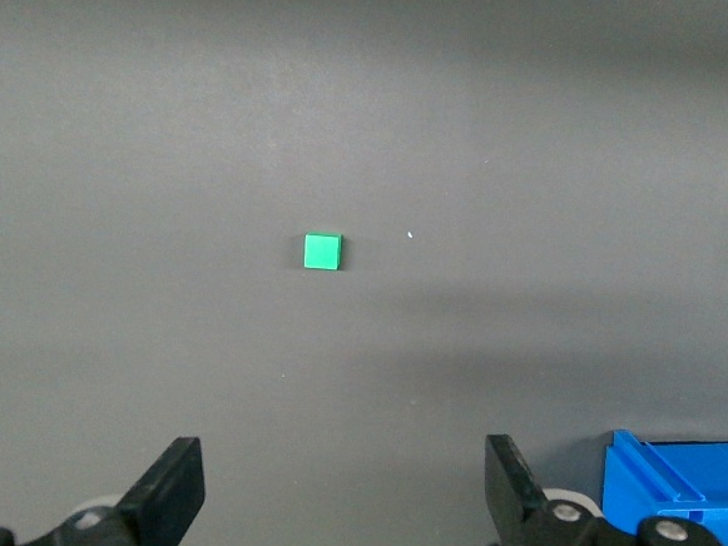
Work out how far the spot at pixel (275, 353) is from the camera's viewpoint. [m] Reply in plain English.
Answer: I'd estimate 0.575 m.
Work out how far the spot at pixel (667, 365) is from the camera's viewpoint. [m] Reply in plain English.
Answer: I'd estimate 0.559 m.
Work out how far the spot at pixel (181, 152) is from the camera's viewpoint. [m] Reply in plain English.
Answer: I'd estimate 0.539 m.
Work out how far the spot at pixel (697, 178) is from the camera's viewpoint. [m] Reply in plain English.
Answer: I'd estimate 0.522 m.
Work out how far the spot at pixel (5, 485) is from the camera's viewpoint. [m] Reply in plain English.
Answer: I'd estimate 0.619 m.
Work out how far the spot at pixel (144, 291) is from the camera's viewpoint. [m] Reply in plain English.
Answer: I'd estimate 0.568 m.
